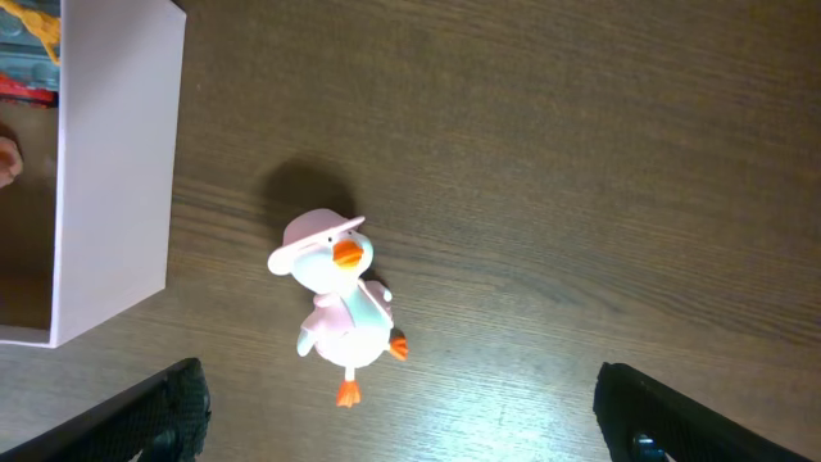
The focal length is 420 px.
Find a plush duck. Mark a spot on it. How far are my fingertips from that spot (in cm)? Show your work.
Where the fingertips would meet: at (405, 382), depth ≈ 9.5 cm
Plush duck: at (323, 254), depth ≈ 24.8 cm
Forward = object depth - fingertip depth = 24.8 - 9.5 = 15.3 cm
Right of the fingertips ≈ -4.9 cm
Down from the fingertips ≈ -2.0 cm
Straight-line distance = √(forward² + right² + down²) = √(15.3² + (-4.9)² + (-2.0)²) = 16.2 cm
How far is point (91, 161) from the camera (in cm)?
19.3
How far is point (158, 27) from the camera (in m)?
0.24
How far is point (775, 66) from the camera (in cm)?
30.8
